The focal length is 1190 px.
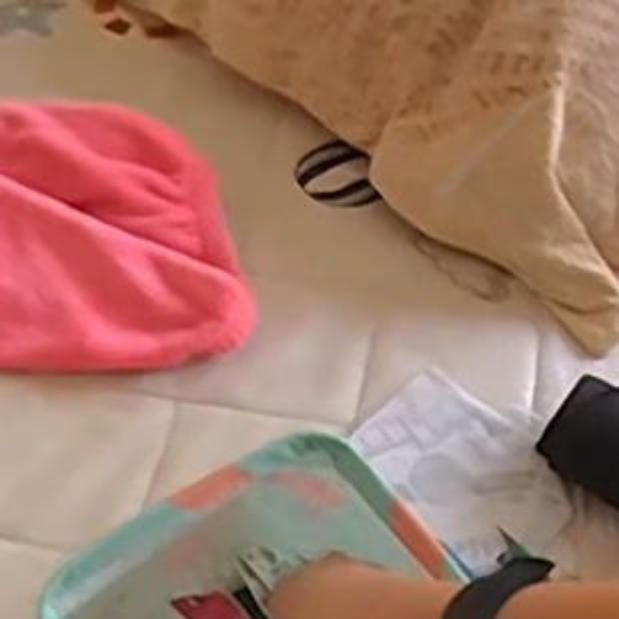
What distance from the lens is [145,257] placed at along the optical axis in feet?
2.404

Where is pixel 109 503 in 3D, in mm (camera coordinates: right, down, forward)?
(-111, 108, 668)

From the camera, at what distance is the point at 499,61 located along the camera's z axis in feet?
2.466

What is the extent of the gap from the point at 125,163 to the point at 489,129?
0.237 m

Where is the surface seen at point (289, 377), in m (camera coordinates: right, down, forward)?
(-0.012, 0.041, 0.728)

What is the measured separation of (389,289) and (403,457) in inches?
5.34

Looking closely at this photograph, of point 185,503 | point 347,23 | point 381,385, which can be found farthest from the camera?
point 347,23

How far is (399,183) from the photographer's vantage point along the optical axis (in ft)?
2.579

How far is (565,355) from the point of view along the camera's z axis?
0.739 metres

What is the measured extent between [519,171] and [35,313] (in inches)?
12.25

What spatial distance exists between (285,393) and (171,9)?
1.188 feet

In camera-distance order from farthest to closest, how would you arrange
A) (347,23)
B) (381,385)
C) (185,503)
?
1. (347,23)
2. (381,385)
3. (185,503)

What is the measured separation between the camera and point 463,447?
69.5cm

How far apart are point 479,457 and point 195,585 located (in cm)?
18.2

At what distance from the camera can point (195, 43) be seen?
910mm

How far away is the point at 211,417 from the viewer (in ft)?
2.301

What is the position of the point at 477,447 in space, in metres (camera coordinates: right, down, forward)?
(0.099, 0.081, 0.695)

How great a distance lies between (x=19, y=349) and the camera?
2.340ft

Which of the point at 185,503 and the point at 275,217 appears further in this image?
the point at 275,217

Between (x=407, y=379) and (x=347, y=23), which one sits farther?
(x=347, y=23)

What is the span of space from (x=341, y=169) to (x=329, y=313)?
0.402 ft

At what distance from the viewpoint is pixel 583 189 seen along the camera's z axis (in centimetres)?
74.1

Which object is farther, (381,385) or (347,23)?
(347,23)
